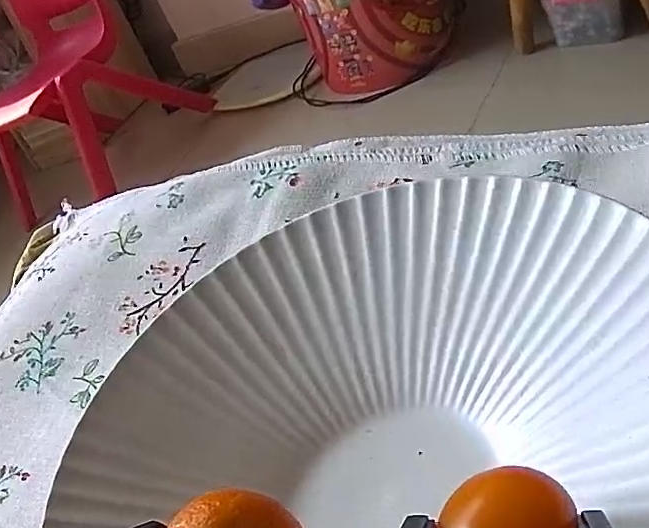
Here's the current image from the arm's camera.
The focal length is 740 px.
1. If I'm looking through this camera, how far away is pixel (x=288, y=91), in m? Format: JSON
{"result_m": 1.329}
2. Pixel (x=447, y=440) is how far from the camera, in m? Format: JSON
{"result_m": 0.214}
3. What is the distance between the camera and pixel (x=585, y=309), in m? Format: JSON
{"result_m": 0.200}
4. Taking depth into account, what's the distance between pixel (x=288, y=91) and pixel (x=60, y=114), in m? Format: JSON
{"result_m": 0.517}
